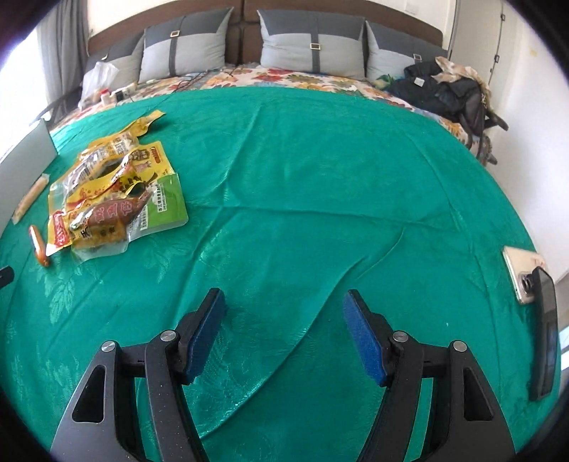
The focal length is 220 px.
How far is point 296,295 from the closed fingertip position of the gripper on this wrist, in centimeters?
0.8

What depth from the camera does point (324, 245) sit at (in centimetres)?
15.1

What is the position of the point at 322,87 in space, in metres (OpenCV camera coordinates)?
(0.153, -0.550, 0.673)

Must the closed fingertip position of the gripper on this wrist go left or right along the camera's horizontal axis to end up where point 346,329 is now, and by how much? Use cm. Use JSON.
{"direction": "right", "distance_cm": 3.7}

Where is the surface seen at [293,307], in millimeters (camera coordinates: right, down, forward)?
(7, 42, 124)

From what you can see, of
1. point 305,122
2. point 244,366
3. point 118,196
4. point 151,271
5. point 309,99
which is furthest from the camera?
point 309,99

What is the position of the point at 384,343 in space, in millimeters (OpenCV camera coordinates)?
(39, 41, 69)

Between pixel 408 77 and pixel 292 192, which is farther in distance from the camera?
pixel 408 77

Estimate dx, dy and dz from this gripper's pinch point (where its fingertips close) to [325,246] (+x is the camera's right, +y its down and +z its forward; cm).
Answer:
(2.9, -2.8, 2.1)

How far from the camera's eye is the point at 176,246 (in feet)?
0.47

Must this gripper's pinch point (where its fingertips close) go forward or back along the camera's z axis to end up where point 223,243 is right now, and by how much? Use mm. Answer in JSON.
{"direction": "forward", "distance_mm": 19}

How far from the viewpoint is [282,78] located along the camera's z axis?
29.48 inches

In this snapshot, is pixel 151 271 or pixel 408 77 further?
pixel 408 77

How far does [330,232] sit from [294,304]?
2.40 inches

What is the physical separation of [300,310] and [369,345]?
53mm

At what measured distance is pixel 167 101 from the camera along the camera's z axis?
36.1cm

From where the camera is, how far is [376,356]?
2.62 inches

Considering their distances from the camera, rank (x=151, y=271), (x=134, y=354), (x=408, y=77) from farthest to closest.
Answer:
1. (x=408, y=77)
2. (x=151, y=271)
3. (x=134, y=354)

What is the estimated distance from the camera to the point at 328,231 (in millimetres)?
159

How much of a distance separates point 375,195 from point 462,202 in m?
0.13

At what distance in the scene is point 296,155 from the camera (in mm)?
220

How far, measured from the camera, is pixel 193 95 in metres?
0.37

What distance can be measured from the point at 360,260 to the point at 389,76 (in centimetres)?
116.2

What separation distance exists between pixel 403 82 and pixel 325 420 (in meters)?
1.20

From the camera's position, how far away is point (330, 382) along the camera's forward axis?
0.10m

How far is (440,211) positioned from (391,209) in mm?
67

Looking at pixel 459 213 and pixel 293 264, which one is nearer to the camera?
pixel 293 264
